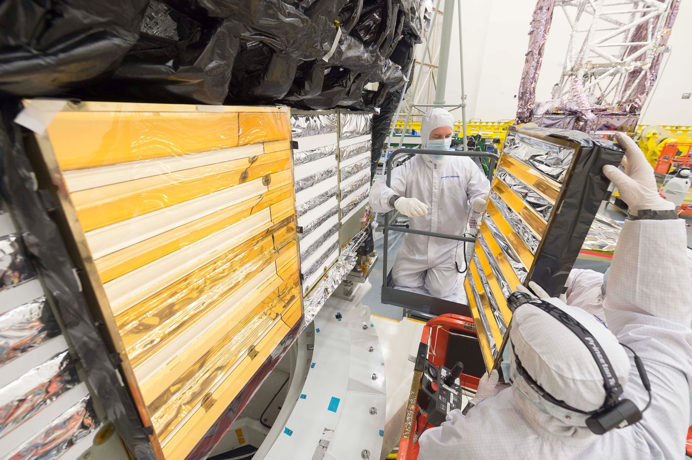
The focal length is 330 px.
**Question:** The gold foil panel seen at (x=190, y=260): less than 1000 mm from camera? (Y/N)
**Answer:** Y

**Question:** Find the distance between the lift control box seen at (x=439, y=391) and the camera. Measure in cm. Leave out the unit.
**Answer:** 115.9

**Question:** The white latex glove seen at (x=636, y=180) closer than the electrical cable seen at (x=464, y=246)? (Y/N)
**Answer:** Y

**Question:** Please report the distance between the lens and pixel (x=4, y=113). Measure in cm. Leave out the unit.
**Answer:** 44.5

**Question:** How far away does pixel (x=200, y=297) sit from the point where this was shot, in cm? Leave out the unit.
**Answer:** 70.3

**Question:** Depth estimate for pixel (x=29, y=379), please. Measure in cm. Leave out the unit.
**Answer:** 49.8

